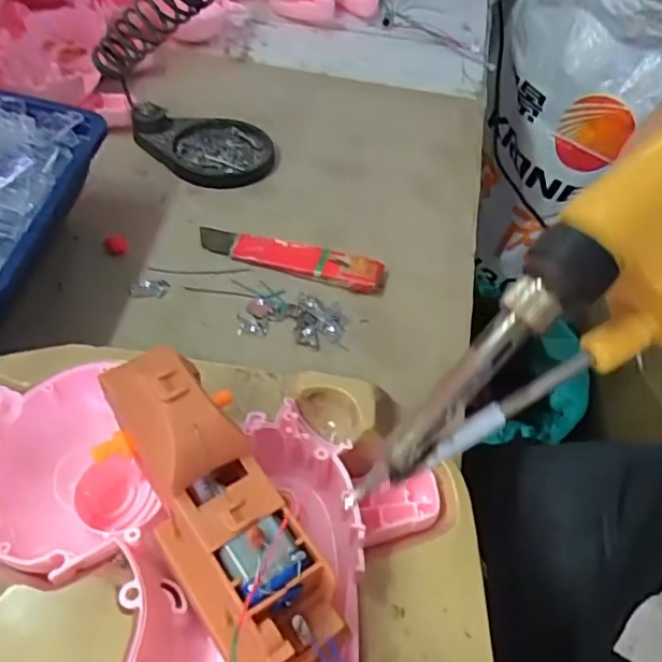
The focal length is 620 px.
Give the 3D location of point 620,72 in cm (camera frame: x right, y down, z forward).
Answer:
(31.1, -27.7, 66.2)

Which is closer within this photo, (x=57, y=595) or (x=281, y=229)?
(x=57, y=595)

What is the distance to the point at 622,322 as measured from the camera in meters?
0.147

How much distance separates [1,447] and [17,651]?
0.233ft

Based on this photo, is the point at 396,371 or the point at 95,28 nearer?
the point at 396,371

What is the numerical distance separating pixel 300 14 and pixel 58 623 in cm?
55.4

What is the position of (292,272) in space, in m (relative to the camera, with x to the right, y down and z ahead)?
(-0.021, -0.032, 0.338)

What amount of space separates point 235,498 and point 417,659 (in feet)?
0.253

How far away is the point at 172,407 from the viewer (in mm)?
154

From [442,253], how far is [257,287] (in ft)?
0.371

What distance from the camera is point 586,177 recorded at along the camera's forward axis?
71.4 centimetres

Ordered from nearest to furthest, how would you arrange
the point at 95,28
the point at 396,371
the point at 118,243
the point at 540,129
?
the point at 396,371 < the point at 118,243 < the point at 95,28 < the point at 540,129

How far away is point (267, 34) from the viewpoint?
0.550 meters

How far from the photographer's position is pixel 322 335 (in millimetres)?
308

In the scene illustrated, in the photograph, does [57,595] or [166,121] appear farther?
[166,121]

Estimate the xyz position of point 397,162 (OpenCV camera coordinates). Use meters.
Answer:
(0.045, -0.113, 0.416)

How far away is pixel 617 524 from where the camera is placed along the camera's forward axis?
30.8 cm

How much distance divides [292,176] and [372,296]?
116mm

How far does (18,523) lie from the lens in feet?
0.674

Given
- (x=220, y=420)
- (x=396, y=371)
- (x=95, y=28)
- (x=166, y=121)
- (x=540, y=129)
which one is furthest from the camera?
(x=540, y=129)

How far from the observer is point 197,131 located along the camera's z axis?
1.382 ft

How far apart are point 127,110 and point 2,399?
0.879ft

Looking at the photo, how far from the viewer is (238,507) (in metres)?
0.154
